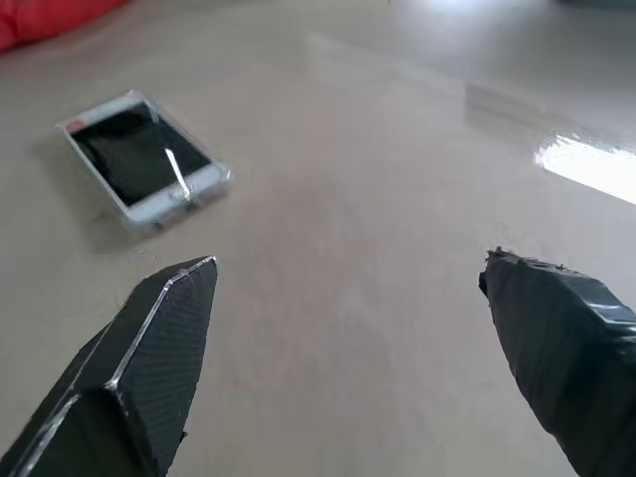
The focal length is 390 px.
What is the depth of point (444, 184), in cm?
20.4
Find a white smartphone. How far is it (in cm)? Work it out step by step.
Location: (173, 171)
Endpoints: (100, 185), (182, 130)
Size in the image = sqrt((182 - 100)^2 + (185 - 130)^2) = 99 px
Actual size: about 5.9 cm
Depth = focal length * actual size / size in the image = 390 * 5.9 / 99 = 23.2 cm
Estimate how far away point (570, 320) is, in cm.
6.8
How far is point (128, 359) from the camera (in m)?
0.06
